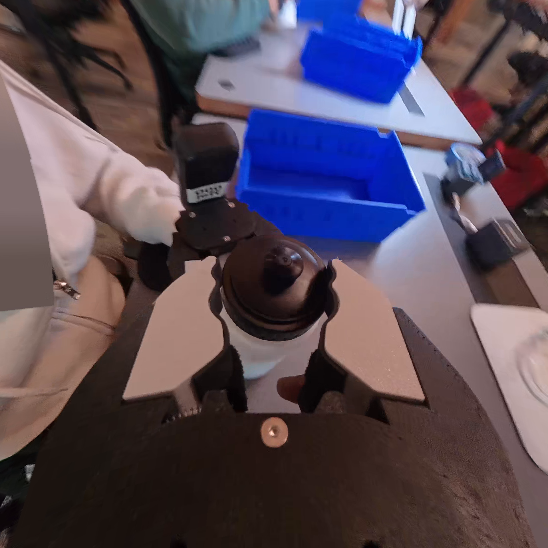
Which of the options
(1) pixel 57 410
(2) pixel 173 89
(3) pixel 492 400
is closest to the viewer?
(1) pixel 57 410

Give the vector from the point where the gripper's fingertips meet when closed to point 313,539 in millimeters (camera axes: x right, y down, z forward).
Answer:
(8, 51, -107)

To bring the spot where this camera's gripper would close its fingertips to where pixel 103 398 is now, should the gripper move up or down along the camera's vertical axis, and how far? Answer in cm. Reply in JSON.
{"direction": "down", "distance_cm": 4.0}

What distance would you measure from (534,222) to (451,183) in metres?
1.888

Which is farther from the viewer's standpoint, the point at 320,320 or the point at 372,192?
the point at 372,192

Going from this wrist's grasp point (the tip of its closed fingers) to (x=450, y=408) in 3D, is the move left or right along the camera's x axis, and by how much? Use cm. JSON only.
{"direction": "right", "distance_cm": 4.7}

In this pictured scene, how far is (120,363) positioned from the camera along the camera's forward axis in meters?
0.068

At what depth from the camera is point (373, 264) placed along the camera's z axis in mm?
412

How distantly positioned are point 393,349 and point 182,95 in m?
1.105

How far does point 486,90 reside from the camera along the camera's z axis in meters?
2.607

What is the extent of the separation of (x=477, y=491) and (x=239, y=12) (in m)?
0.950

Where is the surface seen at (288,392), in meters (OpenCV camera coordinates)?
(0.017, 0.146, 0.284)

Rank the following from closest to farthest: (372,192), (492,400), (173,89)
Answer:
(492,400) < (372,192) < (173,89)

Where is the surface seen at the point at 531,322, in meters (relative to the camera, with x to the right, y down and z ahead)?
(0.441, 0.083, 0.393)

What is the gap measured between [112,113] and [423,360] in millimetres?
2364

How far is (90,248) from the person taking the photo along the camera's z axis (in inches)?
10.91

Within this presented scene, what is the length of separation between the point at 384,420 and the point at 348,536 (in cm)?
2.5

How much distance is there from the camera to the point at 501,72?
284.6 centimetres

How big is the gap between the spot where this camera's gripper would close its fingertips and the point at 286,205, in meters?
0.226

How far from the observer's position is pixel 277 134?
0.448 meters

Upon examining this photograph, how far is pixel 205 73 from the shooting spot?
59.9 cm

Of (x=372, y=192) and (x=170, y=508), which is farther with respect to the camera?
(x=372, y=192)

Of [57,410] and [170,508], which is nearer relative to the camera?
[170,508]

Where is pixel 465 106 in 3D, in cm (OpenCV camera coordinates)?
(169.0, -147.5, 203.0)

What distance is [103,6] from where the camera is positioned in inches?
65.31

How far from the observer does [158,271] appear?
0.331 metres
